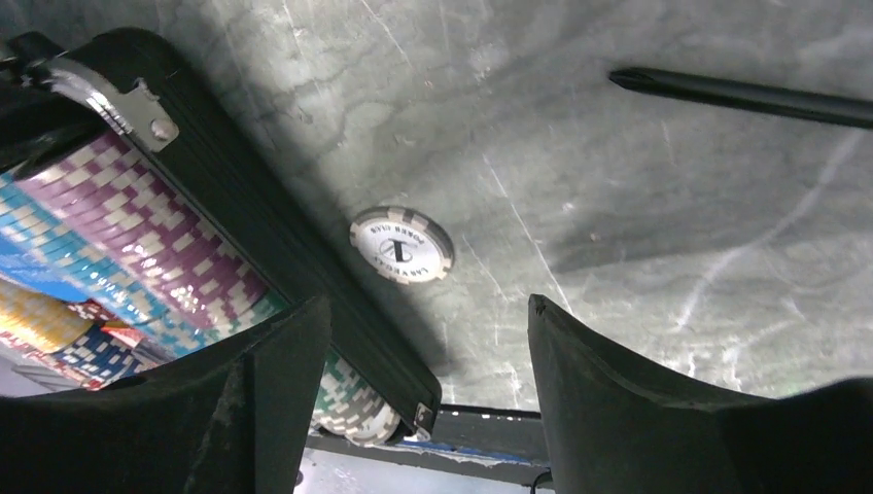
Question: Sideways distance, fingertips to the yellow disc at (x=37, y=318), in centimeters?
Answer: left: 22.7 centimeters

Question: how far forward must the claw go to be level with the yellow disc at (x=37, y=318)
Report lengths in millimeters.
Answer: about 48 millimeters

